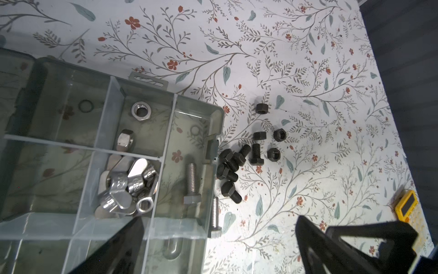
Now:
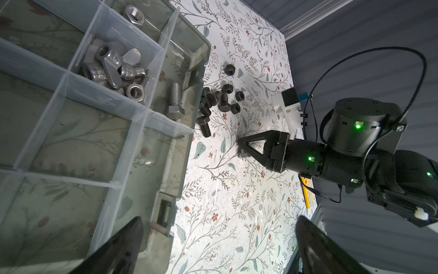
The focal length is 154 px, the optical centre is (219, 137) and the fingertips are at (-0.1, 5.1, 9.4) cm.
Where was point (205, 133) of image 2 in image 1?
[234, 199]
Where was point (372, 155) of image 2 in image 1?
out of view
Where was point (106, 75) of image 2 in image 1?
[115, 202]
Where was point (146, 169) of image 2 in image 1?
[171, 261]
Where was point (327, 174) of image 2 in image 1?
out of view
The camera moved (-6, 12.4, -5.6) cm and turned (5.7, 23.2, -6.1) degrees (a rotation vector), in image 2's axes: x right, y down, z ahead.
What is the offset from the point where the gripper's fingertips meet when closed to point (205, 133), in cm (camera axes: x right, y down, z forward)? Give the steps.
Match in image 1: (234, 199)
Lens distortion: small
Without the rotation = (234, 199) rotated by (-5.7, -23.2, 6.1) degrees = (161, 220)
Parallax in y = 220 − 133 = 87 px
Pixels from centre = 220 − 137 = 83 px
Depth = (focal length × move down − pixels from centre × move ahead) ÷ parallax = (154 × 12.4 − 83 × (-5.6)) ÷ 87 = (1909.6 − (-464.8)) ÷ 87 = 2374.4 ÷ 87 = 27.3 cm
Right of the camera ≈ -2.4 cm
Down from the camera ≈ -0.5 cm
From the fingertips = (right, down, depth) − fingertips = (-2.4, -0.5, 27.3) − (-0.1, 5.1, 9.4) = (-2.3, -5.6, 17.9) cm
Between the fingers? no
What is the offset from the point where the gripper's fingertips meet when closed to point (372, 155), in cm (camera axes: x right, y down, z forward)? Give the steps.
Match in image 1: out of view, so can't triangulate
Depth ≈ 20.7 cm
Right of the camera ≈ 20.7 cm
Down from the camera ≈ 2.3 cm
From the fingertips = (right, down, depth) − fingertips = (20.7, 2.3, 20.7) − (-0.1, 5.1, 9.4) = (20.8, -2.8, 11.3) cm
Between the fingers? no
